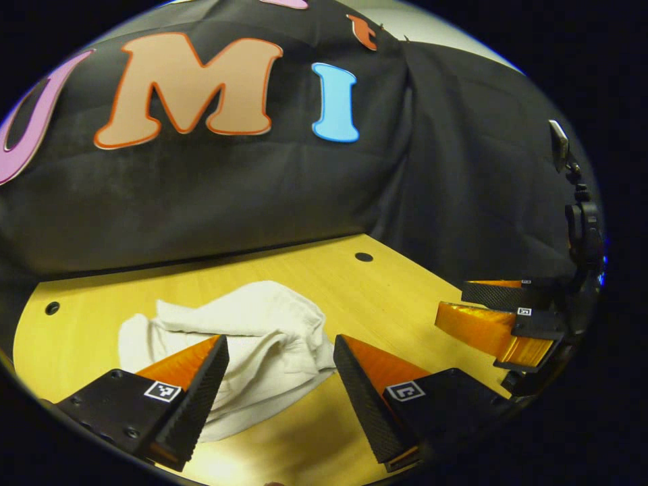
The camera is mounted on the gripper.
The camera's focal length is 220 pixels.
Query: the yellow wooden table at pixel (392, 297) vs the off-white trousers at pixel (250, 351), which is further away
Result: The yellow wooden table is farther.
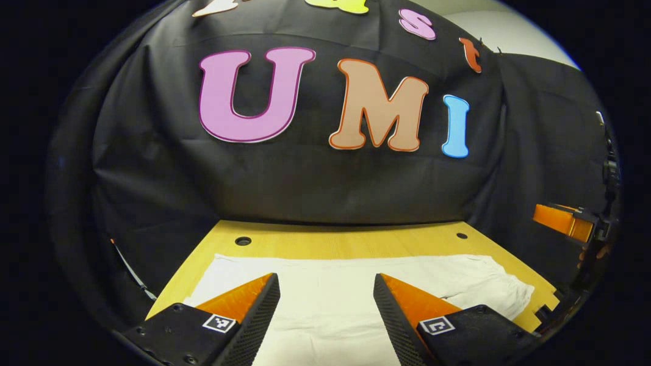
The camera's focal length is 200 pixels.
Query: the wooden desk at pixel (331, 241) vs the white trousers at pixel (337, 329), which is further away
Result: The wooden desk is farther.
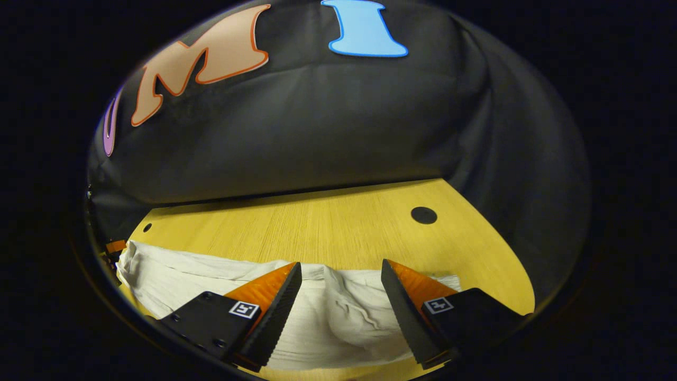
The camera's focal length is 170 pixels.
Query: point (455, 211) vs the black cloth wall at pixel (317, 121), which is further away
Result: Point (455, 211) is farther.
